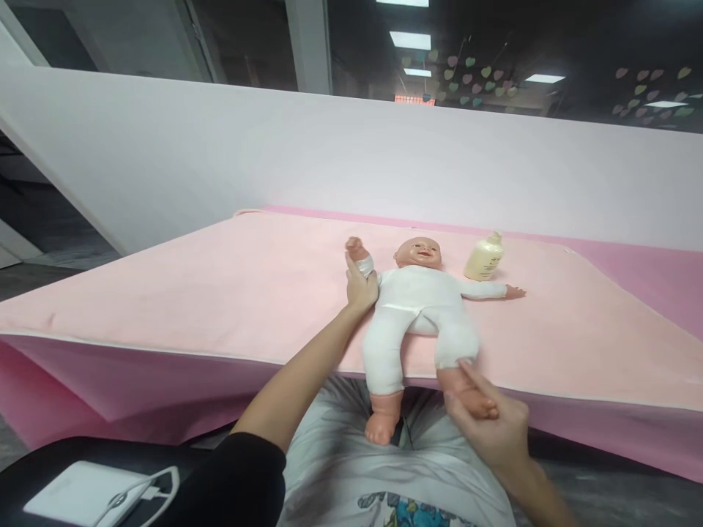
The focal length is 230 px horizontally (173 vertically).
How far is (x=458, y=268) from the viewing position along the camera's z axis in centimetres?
59.1

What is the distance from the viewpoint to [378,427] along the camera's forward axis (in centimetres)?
27.8

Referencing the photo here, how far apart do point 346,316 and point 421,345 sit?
0.143 meters

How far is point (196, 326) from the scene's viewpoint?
45.7cm

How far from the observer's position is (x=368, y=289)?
1.455 ft

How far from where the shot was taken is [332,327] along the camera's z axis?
37.6 centimetres

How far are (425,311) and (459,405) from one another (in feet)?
0.602

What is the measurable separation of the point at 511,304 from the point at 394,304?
0.282m

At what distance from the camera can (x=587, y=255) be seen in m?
0.765

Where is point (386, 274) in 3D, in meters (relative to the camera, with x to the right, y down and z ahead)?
(0.080, 0.032, 0.504)

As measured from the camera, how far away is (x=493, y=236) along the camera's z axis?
0.460 m

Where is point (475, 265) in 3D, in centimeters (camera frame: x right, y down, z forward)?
(30.5, 0.7, 51.2)

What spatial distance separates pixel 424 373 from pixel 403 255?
31.3 centimetres

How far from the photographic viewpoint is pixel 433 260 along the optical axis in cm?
48.7

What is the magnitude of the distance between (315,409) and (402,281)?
0.386m

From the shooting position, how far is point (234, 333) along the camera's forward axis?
43.6 cm

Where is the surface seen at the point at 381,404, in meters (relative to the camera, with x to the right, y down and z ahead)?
(0.040, 0.242, 0.293)

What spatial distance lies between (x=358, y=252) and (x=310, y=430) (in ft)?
1.451
